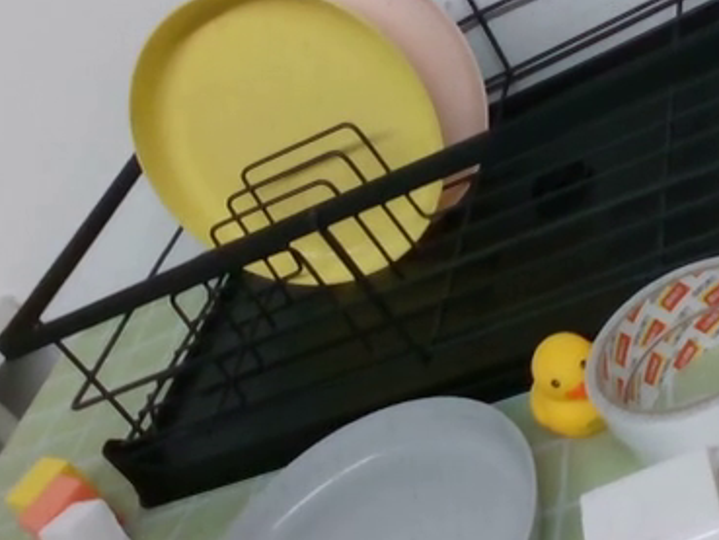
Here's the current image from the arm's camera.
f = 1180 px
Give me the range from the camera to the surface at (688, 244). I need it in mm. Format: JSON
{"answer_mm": 518}
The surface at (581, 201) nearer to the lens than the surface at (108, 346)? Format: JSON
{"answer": true}
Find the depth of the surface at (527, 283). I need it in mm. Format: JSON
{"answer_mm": 594}
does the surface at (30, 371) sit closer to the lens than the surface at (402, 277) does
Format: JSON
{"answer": false}
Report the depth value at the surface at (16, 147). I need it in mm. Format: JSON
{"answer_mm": 930}
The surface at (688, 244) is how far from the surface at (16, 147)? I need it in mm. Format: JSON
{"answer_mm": 584}
